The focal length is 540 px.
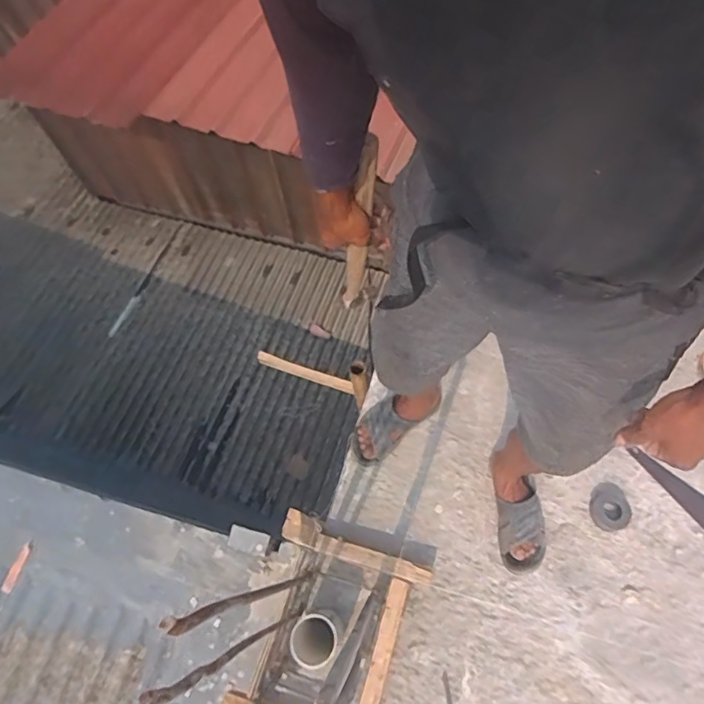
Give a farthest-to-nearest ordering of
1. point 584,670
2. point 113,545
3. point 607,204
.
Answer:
point 113,545 → point 584,670 → point 607,204

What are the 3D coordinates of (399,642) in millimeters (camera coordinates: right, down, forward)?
(117, 678, 1316)

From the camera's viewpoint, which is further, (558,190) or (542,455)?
(542,455)

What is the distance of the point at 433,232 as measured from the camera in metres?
0.49

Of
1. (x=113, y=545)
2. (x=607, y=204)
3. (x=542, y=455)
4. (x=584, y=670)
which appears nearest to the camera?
(x=607, y=204)

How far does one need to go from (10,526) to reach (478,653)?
4.850ft

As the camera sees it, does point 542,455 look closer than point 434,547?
Yes

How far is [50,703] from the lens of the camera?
171.1cm

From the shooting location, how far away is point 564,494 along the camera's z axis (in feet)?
4.63

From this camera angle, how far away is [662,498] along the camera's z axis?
140.1cm

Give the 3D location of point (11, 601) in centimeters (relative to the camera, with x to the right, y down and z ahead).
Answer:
(-104.4, 76.6, 181.1)

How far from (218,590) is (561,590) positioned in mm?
928

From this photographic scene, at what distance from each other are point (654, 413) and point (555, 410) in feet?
0.61

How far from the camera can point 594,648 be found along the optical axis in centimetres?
126.1

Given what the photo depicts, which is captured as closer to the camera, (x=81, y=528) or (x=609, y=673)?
(x=609, y=673)

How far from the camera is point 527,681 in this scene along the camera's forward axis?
123.8 centimetres

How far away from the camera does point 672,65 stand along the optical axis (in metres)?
0.18

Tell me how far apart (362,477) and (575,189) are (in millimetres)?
1225

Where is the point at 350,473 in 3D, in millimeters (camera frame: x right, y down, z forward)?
(0, 315, 1447)

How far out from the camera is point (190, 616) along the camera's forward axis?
1.60m

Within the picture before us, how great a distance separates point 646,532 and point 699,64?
1461mm

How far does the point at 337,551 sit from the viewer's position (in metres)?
1.28

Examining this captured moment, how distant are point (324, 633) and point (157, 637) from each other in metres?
0.70
